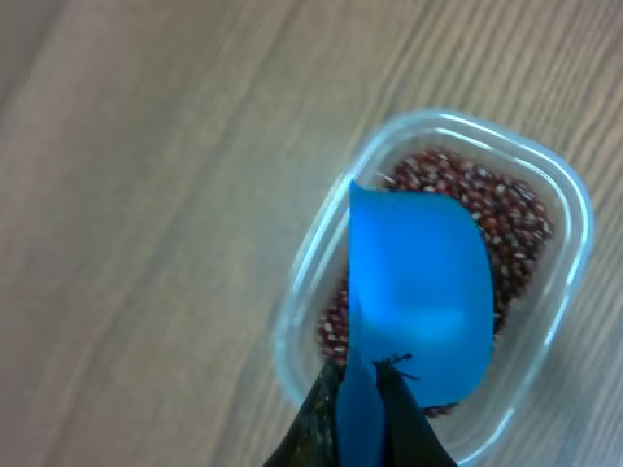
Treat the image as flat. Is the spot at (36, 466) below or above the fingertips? below
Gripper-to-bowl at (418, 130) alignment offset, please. 2.1 centimeters to the right; 3.1 centimeters up
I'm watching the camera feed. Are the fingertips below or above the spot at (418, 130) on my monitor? below
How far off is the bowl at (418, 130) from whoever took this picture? around 20.2 centimeters
